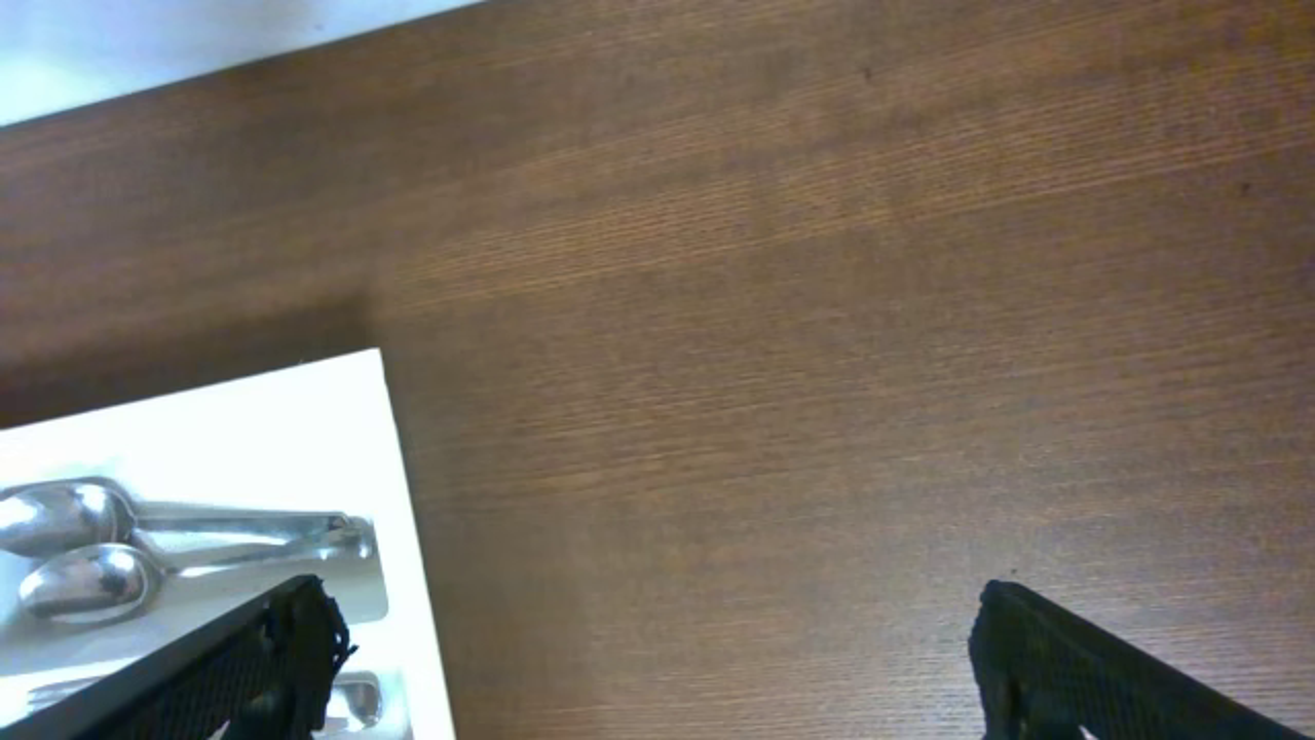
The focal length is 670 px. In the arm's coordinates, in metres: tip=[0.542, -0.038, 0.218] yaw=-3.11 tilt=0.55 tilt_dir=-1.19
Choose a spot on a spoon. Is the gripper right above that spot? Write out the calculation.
Spoon: pixel (62, 514)
Spot straight below the gripper: (749, 484)
Gap right in the picture ≈ -0.347 m
Gap up in the picture ≈ -0.023 m
Picture right, in the arm's axes = (cos(yaw), sin(yaw)) = (cos(-3.11), sin(-3.11)) = (-1.000, -0.032)
Picture up, in the arm's axes = (-sin(yaw), cos(yaw)) = (0.032, -1.000)
Move = gap right × picture right + gap up × picture up = -0.347 × (-1.000, -0.032) + (-0.023) × (0.032, -1.000) = (0.346, 0.034) m
Target = tip + move = (0.542, -0.038) + (0.346, 0.034) = (0.888, -0.004) m
Length of the move = √(0.346² + 0.034²) = 0.348 m
Lined up (within 0.02 m)? 0.348 ≥ 0.02, so no
